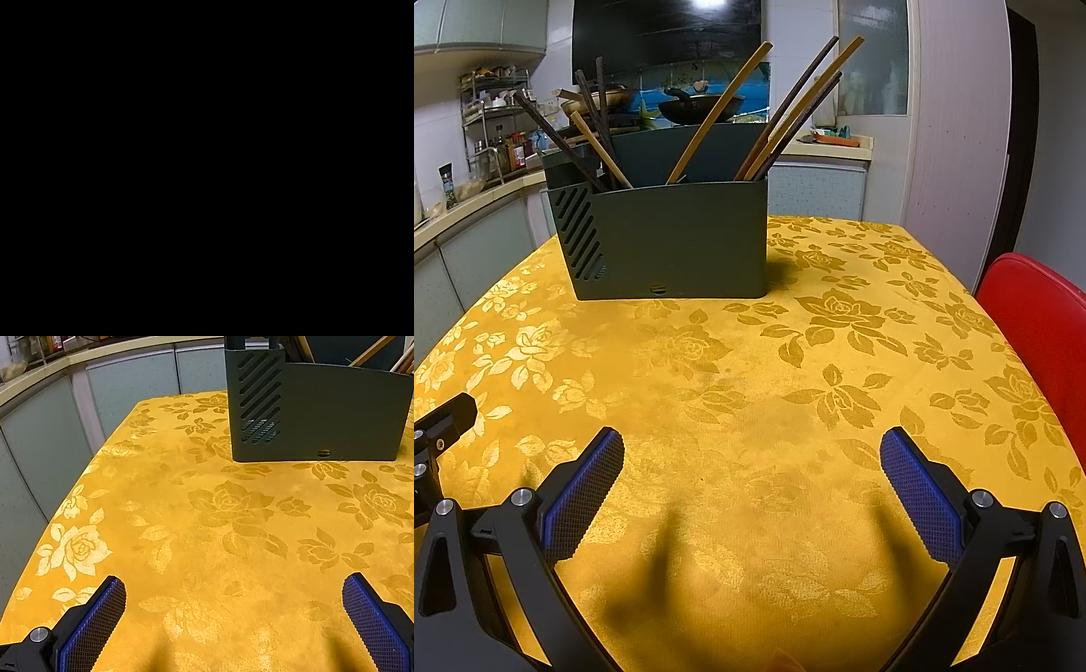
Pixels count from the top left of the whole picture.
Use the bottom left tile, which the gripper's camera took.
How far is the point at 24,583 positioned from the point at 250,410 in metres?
0.28

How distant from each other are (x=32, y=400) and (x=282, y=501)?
85.7 centimetres

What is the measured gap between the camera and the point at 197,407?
0.46m

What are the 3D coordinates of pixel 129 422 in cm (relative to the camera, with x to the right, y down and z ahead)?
(-13.7, -14.1, 44.3)

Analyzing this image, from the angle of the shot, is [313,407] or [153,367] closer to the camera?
[313,407]

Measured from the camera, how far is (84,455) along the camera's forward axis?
106.8 cm

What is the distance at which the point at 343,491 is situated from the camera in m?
0.24

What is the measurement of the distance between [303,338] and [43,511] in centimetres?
87.6

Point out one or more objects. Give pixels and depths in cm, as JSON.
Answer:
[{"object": "yellow flowered tablecloth", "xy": [236, 531], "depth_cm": 22.2}, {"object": "dark green utensil holder", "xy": [320, 413], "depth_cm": 25.0}]

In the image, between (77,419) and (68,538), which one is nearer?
(68,538)

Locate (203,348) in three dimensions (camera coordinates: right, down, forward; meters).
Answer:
(-0.024, -0.544, 0.836)

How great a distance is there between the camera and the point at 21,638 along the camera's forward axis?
0.514 feet

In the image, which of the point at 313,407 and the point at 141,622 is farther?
the point at 313,407

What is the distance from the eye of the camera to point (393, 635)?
0.06 metres

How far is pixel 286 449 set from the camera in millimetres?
286

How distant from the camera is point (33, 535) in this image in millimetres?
727

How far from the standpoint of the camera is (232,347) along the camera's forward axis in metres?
0.22

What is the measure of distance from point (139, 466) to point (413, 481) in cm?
32.6
